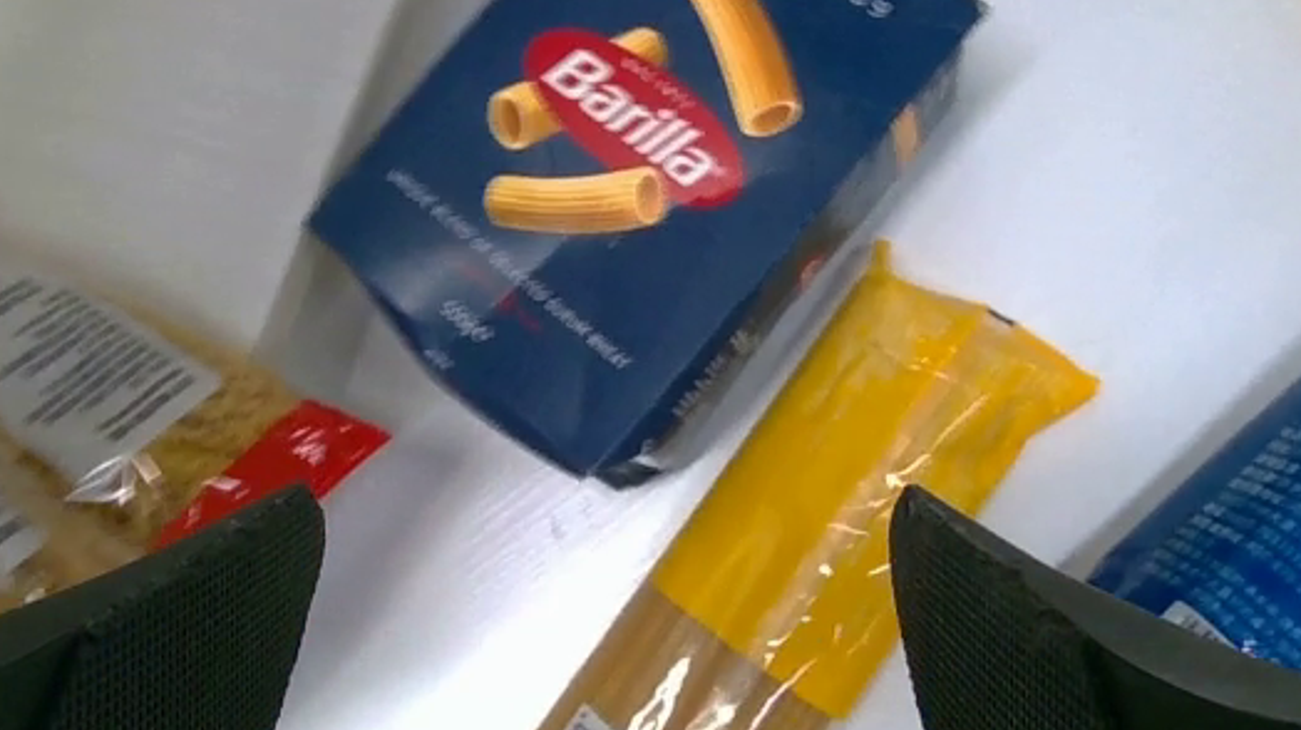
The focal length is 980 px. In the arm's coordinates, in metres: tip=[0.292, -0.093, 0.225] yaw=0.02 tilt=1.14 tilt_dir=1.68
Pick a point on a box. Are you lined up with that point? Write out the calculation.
Box: at (639, 157)
Going straight down, the gripper lands at: (733, 575)
Error right in the image ≈ -0.023 m
Error up in the image ≈ 0.130 m
Image right, in the arm's axes = (cos(yaw), sin(yaw)) = (cos(0.02), sin(0.02)) = (1.000, 0.020)
Image up, in the arm's axes = (-sin(yaw), cos(yaw)) = (-0.020, 1.000)
Move = error right * image right + error up * image up = -0.023 * (1.000, 0.020) + 0.130 * (-0.020, 1.000) = (-0.026, 0.130) m
Goal = tip + move = (0.292, -0.093) + (-0.026, 0.130) = (0.266, 0.037) m
Length of the move = sqrt((-0.026)^2 + 0.130^2) = 0.133 m
Lined up (within 0.02 m)? 0.133 >= 0.02, so no
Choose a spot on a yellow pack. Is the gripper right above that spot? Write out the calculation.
Yellow pack: at (763, 629)
Going straight down, the gripper lands at: (733, 575)
Error right in the image ≈ 0.010 m
Error up in the image ≈ -0.018 m
Image right, in the arm's axes = (cos(yaw), sin(yaw)) = (cos(0.02), sin(0.02)) = (1.000, 0.020)
Image up, in the arm's axes = (-sin(yaw), cos(yaw)) = (-0.020, 1.000)
Move = error right * image right + error up * image up = 0.010 * (1.000, 0.020) + (-0.018) * (-0.020, 1.000) = (0.010, -0.018) m
Goal = tip + move = (0.292, -0.093) + (0.010, -0.018) = (0.302, -0.111) m
Length of the move = sqrt(0.010^2 + (-0.018)^2) = 0.021 m
Lined up (within 0.02 m)? 0.021 >= 0.02, so no
